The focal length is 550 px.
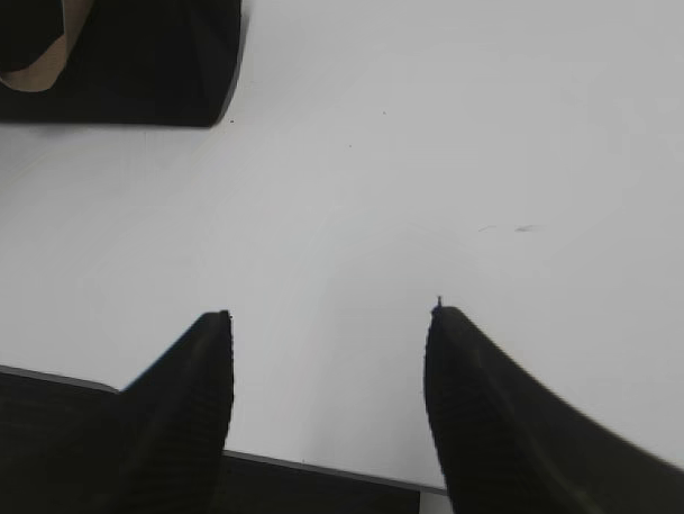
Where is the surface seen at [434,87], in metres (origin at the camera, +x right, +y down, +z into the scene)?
(0.075, -0.139, 0.449)

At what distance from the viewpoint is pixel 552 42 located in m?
0.476

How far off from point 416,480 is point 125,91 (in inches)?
12.98

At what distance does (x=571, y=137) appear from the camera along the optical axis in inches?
16.62

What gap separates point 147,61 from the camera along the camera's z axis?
381mm

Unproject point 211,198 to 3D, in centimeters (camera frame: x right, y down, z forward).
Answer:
(-9.4, -4.2, 39.4)

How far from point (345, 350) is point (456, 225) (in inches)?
4.69

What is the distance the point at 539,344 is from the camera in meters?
0.340

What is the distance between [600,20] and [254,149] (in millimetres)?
332

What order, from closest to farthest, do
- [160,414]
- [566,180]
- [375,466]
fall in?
[160,414], [375,466], [566,180]

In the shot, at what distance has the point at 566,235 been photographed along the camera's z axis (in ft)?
1.242

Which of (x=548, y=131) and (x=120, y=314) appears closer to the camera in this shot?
(x=120, y=314)

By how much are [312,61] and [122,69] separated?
155 mm

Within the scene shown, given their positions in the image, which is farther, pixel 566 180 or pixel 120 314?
pixel 566 180

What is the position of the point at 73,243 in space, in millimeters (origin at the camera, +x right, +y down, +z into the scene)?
(-182, -9, 375)

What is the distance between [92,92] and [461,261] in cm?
29.3

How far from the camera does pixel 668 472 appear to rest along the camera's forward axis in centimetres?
6.6

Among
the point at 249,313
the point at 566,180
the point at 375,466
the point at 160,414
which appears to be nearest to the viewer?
the point at 160,414

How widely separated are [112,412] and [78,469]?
0.015 meters

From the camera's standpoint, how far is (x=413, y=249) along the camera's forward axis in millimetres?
373

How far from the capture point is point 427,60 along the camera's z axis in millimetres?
465

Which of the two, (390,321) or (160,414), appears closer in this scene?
(160,414)

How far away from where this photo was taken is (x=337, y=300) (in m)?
0.354
